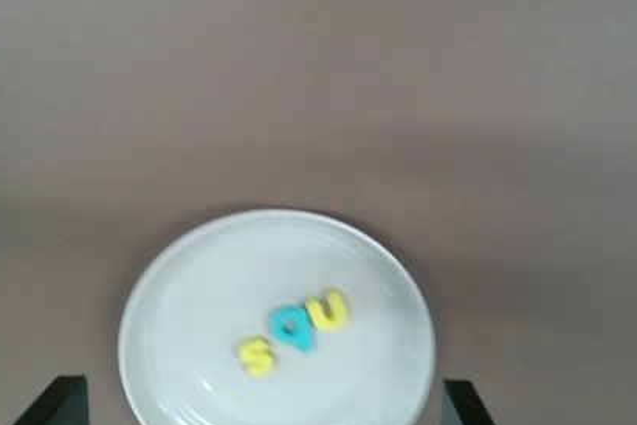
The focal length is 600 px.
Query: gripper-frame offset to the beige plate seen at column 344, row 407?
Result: 3.7 cm right, 12.8 cm down, 23.4 cm forward
